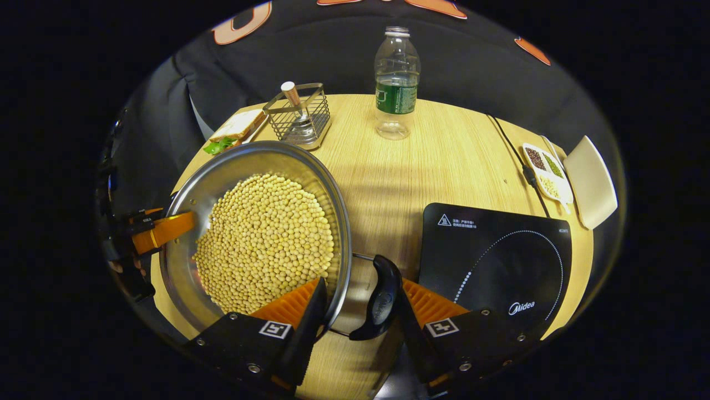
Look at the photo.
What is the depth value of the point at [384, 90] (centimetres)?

21 centimetres

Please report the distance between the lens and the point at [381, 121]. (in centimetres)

27 centimetres

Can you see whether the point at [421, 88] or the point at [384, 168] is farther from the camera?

The point at [421, 88]

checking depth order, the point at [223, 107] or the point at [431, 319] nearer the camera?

The point at [431, 319]

